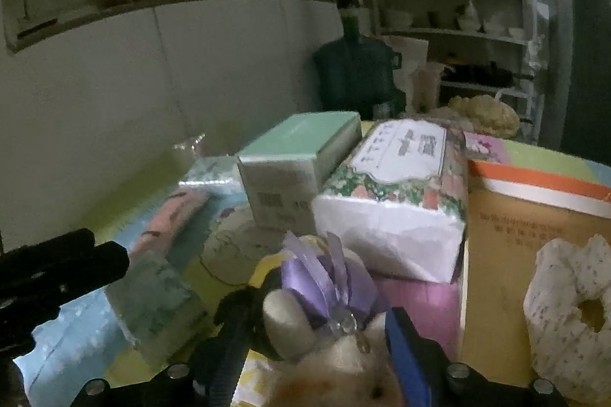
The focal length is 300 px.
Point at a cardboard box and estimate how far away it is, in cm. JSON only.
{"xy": [496, 282], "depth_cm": 16.3}
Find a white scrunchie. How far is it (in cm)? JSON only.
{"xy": [555, 328], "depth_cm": 10.8}
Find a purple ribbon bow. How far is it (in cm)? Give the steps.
Position in the image: (328, 284)
Endpoints: (289, 231), (362, 329)
Size in pixels = sqrt((362 - 289)^2 + (329 - 231)^2) = 122 px
True size ≈ 5.5 cm
Distance from the camera = focal length * true size / size in pixels = 300 * 5.5 / 122 = 13.5 cm
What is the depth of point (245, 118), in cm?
64.4
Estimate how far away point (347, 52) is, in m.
0.821
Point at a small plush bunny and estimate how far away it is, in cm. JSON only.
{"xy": [334, 398], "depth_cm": 9.4}
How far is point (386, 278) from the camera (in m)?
0.181
